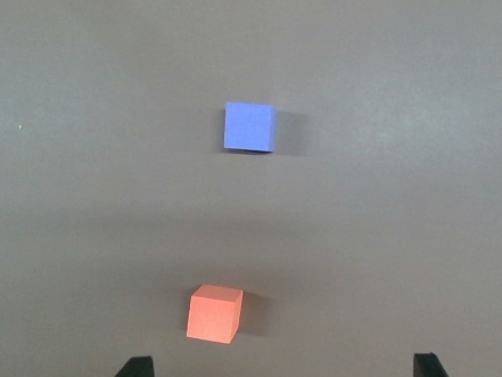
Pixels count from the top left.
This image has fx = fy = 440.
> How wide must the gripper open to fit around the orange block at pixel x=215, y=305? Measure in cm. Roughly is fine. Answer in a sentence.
That'd be about 7 cm.
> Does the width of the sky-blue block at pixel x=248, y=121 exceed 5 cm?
yes
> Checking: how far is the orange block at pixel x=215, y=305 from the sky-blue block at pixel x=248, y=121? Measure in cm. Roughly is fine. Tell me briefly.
About 25 cm apart.
